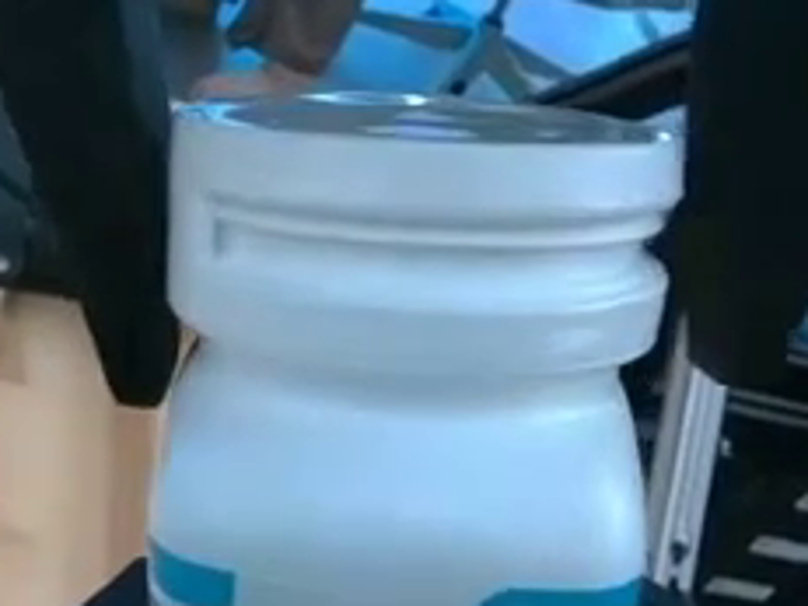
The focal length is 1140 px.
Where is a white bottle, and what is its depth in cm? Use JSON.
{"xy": [410, 527], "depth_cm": 7.1}
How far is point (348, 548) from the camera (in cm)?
7.2
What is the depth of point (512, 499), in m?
0.07
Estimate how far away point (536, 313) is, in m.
0.07
